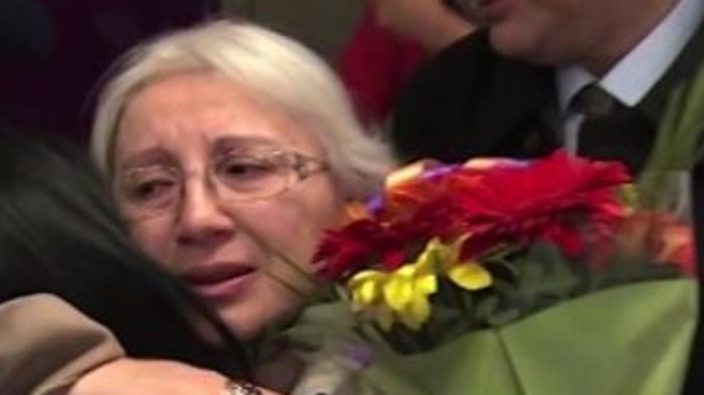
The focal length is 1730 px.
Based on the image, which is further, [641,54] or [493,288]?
[641,54]

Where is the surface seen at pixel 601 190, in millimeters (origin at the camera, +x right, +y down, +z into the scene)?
(203, -6, 1413)

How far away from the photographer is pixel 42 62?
3.68m

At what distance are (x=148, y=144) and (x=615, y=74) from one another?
523mm

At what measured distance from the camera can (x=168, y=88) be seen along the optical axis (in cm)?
194

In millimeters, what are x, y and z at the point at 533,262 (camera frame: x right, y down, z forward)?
(150, 54, 1437)

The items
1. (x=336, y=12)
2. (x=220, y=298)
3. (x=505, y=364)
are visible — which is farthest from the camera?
(x=336, y=12)

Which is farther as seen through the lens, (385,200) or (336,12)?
(336,12)

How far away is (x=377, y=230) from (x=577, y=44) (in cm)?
53

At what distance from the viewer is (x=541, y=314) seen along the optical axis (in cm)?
143

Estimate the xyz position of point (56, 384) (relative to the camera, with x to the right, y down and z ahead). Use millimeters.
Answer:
(-233, 147, 1367)

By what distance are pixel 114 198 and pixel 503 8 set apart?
0.54 m

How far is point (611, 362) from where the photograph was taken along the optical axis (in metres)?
1.41

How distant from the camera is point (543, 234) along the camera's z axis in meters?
1.42

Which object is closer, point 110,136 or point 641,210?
point 641,210

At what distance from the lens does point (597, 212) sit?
4.61ft

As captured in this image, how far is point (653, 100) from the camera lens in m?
1.88

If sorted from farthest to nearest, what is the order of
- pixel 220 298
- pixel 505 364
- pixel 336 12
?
pixel 336 12 > pixel 220 298 > pixel 505 364

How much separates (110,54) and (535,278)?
257 centimetres

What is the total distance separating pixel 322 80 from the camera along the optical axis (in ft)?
6.47

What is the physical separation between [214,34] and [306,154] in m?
0.21

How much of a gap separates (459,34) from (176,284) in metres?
1.43

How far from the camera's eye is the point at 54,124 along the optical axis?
387 centimetres
